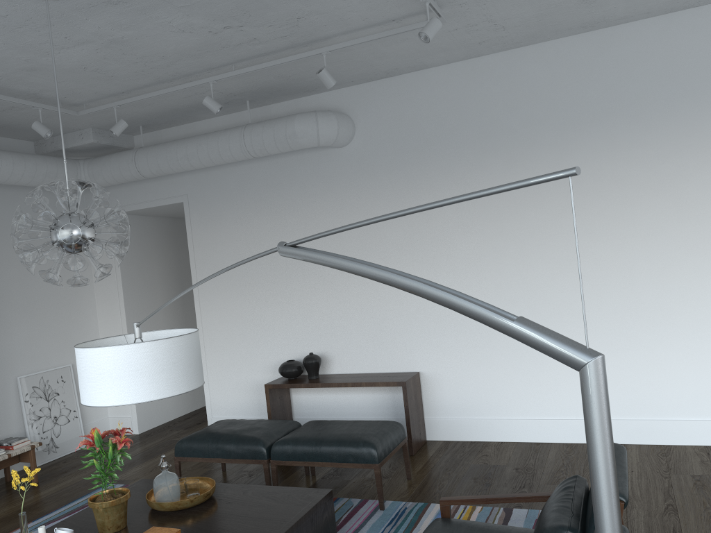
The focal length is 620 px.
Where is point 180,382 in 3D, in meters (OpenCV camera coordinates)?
(-0.61, 0.40, 2.13)

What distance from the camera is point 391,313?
553 cm

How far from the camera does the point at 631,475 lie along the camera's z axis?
4.18 m

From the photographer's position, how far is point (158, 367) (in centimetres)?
208

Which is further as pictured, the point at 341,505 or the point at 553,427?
the point at 553,427

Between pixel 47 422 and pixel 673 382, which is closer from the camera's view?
pixel 673 382

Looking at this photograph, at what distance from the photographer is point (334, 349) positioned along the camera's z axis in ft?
19.0

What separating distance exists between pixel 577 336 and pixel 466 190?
4.89ft

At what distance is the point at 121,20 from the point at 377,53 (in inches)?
75.5

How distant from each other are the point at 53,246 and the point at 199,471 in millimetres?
2987

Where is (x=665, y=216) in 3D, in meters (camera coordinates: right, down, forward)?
(2.33, -0.37, 4.63)

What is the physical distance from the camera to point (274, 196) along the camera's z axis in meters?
5.94

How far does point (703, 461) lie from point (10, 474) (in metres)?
5.72

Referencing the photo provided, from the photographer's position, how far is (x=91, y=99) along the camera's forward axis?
5.14m

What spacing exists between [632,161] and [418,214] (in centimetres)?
175

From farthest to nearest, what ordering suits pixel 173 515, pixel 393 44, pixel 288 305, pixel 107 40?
pixel 288 305, pixel 393 44, pixel 107 40, pixel 173 515

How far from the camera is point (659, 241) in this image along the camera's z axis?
466 cm

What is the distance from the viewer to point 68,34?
3775mm

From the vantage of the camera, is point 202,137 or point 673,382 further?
point 202,137

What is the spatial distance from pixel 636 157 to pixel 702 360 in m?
1.59

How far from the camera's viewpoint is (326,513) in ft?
11.0

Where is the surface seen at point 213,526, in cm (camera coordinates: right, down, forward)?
(-71, 131, 310)

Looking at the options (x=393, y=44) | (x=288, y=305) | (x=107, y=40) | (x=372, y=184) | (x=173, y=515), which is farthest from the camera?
(x=288, y=305)
